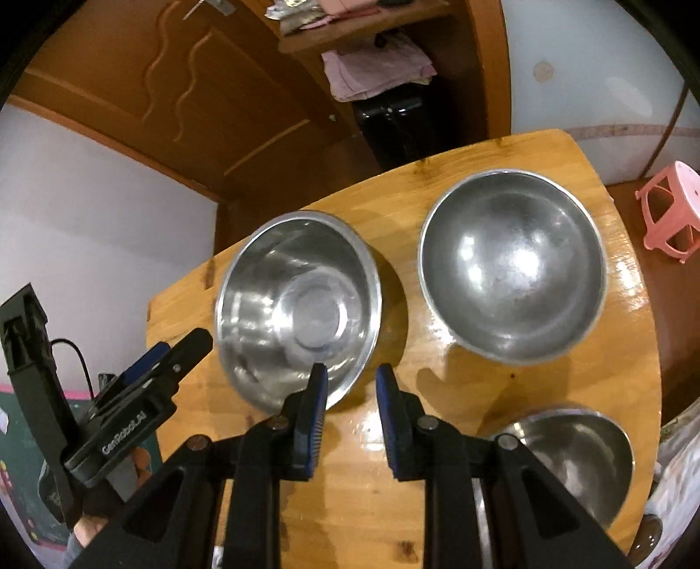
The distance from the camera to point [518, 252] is 13.7cm.
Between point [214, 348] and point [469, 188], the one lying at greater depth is point [214, 348].
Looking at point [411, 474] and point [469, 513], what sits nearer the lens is point [469, 513].
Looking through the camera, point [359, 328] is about 20.6cm away.
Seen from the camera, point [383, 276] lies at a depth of 21.1cm.
